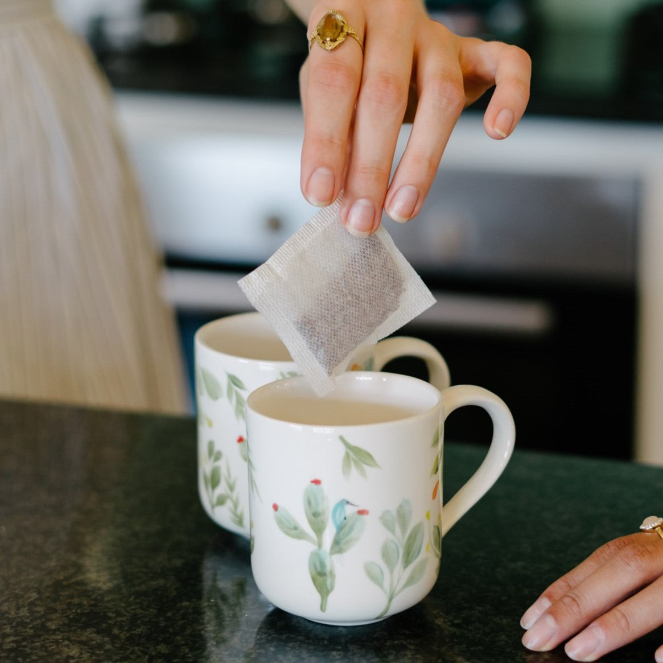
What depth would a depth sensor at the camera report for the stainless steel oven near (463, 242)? Approximately 159.7 cm.
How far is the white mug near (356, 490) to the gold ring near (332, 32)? Approximately 21.9 cm.
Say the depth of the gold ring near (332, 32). Approximately 66.5 cm.
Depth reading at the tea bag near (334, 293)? Approximately 61.0 cm.
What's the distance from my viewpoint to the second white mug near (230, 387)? Approximately 65.8 cm.
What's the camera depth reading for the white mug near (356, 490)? Approximately 57.7 cm.
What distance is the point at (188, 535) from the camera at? Approximately 68.7 cm.
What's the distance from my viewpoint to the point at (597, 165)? Approximately 152.6 cm.
